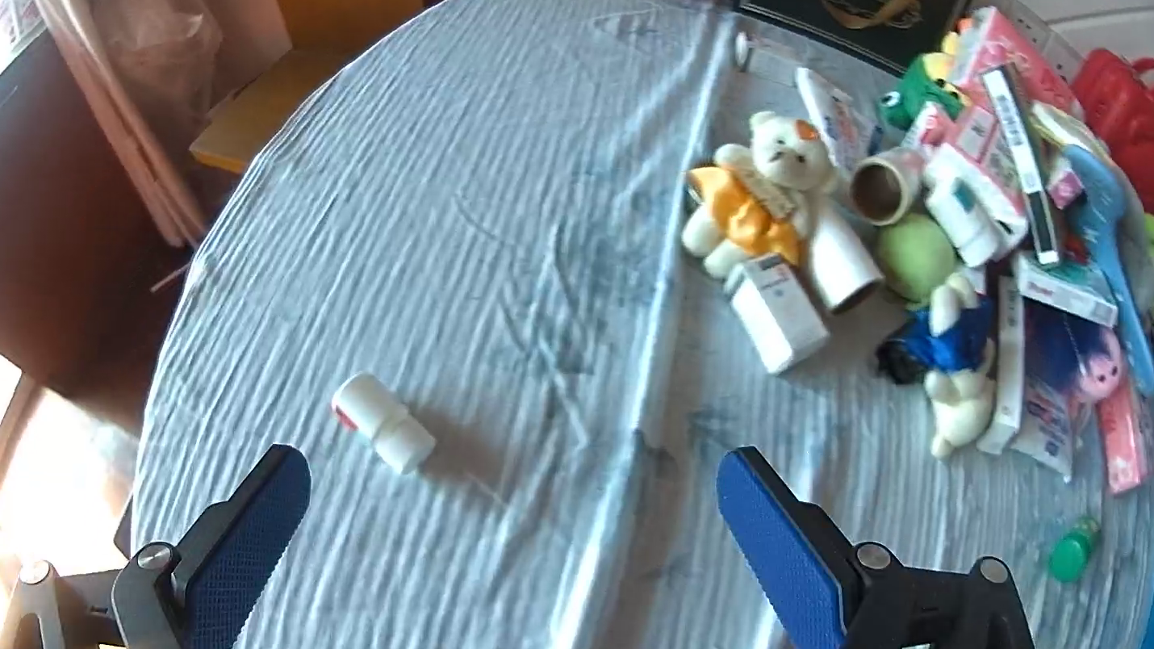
The length of the white bottle is about 5.5 centimetres.
The distance separating the cardboard tube @ (880, 188) and the yellow dress @ (750, 202) is roughly 11.2 centimetres.
The yellow dress appears at a camera distance of 26.5 centimetres.
